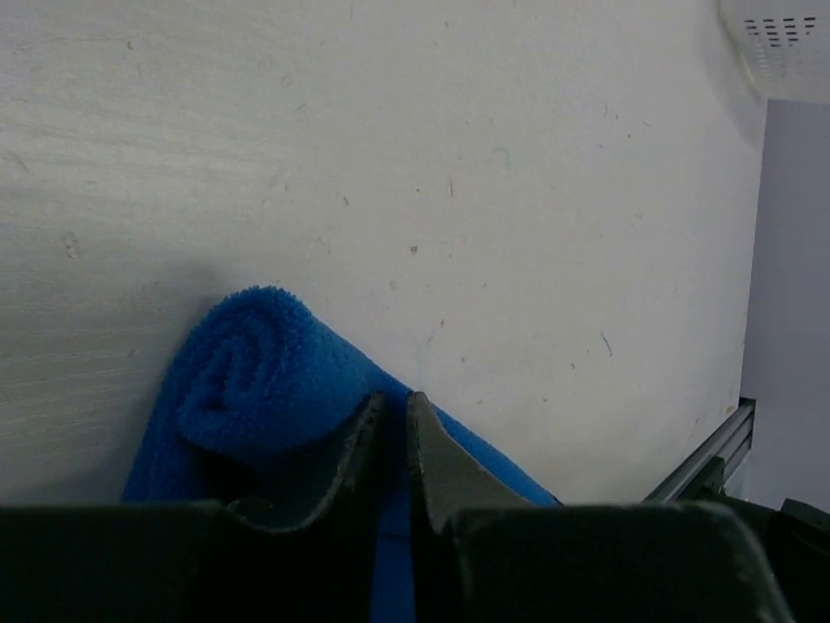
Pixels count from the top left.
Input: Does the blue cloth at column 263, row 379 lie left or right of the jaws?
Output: Should be left.
